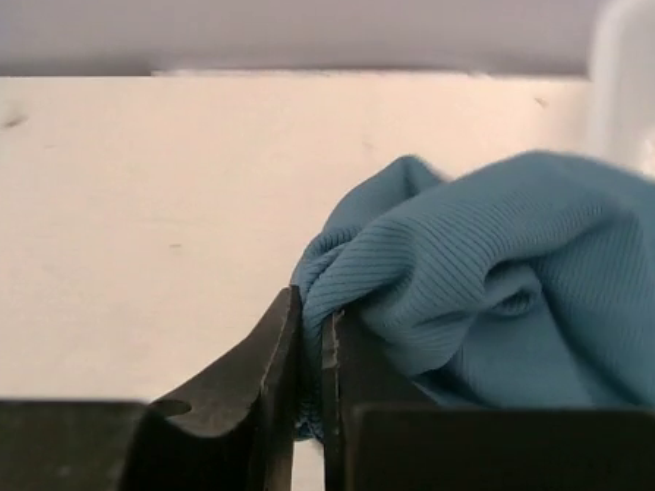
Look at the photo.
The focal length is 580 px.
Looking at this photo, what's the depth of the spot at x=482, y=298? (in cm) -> Looks like 12.8 cm.
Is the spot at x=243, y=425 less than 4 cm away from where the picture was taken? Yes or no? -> no
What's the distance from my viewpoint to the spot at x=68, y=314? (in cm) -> That's 48.1 cm.
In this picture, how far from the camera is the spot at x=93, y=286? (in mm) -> Around 486 mm.
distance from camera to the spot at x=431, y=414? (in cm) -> About 3.3 cm from the camera.
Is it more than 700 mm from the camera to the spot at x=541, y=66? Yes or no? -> no
